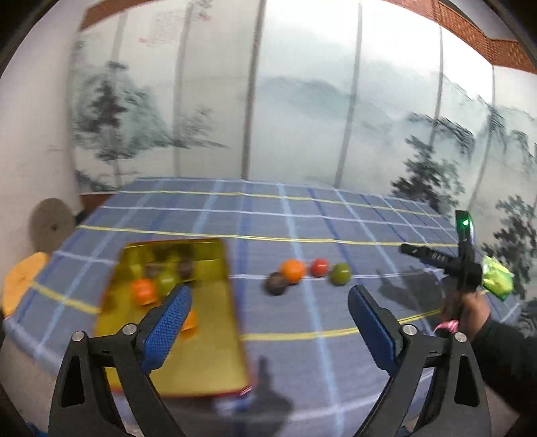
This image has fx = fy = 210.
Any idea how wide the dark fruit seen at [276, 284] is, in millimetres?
Approximately 37 mm
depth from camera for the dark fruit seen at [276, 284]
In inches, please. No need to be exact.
Approximately 12 in
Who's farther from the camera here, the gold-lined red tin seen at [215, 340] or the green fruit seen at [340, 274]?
The green fruit
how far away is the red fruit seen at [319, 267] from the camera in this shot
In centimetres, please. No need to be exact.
Approximately 34 cm
